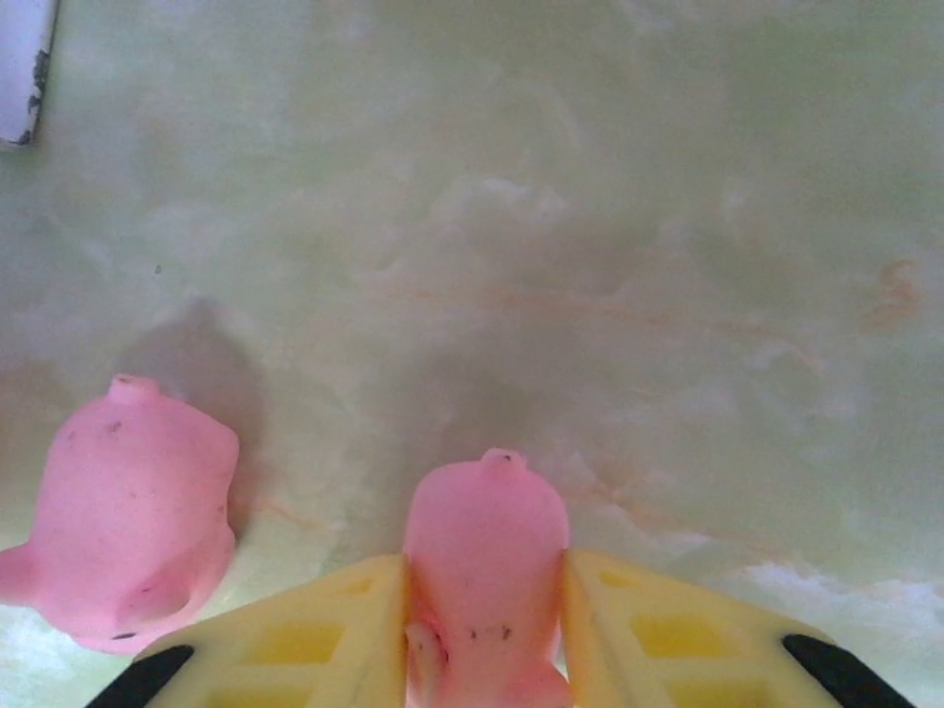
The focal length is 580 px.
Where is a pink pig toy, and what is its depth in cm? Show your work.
Position in the image: (126, 553)
Opposite edges: (73, 638), (189, 406)
Span in pixels = √((189 - 73)² + (638 - 406)²) = 259 px
True span ≈ 4.1 cm
Depth = focal length · true span / span in pixels = 580 · 4.1 / 259 = 9.2 cm
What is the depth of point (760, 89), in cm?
11.2
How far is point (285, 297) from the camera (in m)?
0.116
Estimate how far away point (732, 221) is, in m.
0.111
